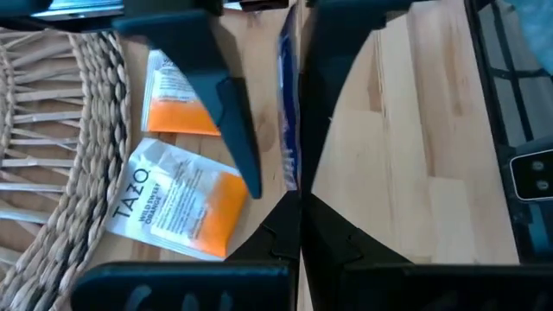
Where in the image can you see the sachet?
(291, 177)

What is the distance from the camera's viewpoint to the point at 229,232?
18.7 cm

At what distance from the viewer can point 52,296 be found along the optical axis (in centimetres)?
15.0

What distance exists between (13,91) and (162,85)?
87 millimetres

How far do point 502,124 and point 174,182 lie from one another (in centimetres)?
33.8

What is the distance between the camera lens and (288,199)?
97 mm

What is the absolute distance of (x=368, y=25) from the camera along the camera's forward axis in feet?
0.28

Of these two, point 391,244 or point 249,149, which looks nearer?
point 249,149

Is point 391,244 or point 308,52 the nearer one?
point 308,52

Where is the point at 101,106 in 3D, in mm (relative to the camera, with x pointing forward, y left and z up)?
(185, 118, 34)

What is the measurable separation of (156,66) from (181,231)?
121 millimetres

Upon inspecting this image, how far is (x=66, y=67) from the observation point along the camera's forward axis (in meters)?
0.19

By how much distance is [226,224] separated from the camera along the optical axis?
187 mm

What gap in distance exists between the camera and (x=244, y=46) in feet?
0.77

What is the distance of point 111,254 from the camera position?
167 mm

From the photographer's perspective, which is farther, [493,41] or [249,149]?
[493,41]

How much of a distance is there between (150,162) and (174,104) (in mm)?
46

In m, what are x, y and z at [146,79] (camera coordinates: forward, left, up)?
(0.202, 0.096, 0.057)
